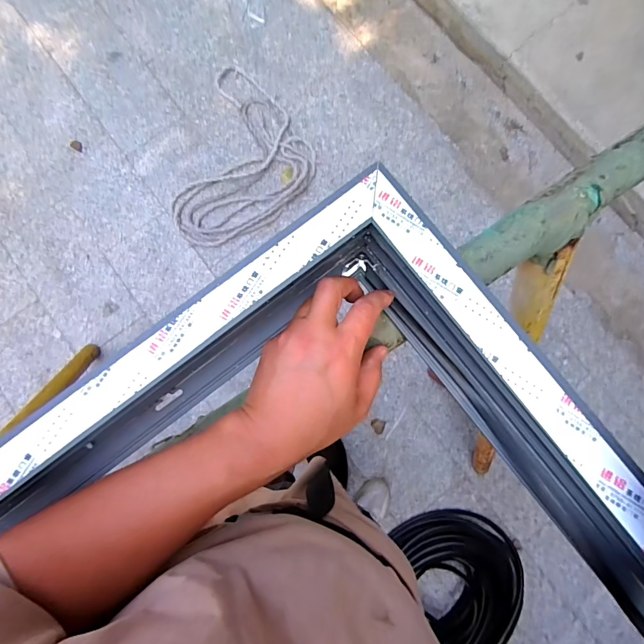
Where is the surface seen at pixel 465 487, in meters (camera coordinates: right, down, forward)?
(0.510, 0.589, 1.402)

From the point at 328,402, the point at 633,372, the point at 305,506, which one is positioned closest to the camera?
the point at 328,402

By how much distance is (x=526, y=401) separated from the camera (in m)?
0.30

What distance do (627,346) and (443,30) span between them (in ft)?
4.89

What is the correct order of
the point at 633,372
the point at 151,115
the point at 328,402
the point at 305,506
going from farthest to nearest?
the point at 151,115 > the point at 633,372 > the point at 305,506 > the point at 328,402

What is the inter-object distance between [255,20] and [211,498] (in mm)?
2021

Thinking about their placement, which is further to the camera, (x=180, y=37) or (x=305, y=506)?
(x=180, y=37)

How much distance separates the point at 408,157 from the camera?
1602mm

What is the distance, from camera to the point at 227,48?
5.531 feet

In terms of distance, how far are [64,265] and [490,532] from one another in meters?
1.81

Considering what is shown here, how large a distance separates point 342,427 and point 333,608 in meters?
0.13

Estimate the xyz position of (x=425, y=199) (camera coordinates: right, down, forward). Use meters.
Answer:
(0.415, -0.490, 1.577)

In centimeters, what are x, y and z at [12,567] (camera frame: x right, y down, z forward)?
(-20.6, 16.3, 26.3)

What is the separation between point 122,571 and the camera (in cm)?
28.4

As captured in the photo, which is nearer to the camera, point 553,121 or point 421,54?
point 553,121

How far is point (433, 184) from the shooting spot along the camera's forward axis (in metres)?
1.58

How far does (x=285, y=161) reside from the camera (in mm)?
1578

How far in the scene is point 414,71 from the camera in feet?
5.41

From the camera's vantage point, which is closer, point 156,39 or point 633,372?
point 633,372

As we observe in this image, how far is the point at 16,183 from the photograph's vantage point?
153.6 cm

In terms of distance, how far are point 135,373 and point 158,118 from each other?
1671mm

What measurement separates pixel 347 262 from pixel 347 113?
4.834 ft

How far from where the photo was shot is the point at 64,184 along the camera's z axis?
1558 millimetres
